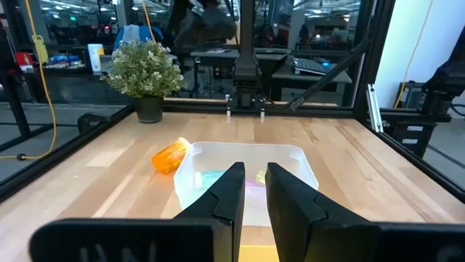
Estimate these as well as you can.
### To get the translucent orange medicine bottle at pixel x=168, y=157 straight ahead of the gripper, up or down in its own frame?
down

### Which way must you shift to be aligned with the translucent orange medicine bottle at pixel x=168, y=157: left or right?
left

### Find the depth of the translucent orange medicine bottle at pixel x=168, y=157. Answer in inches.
approximately 17.0 inches

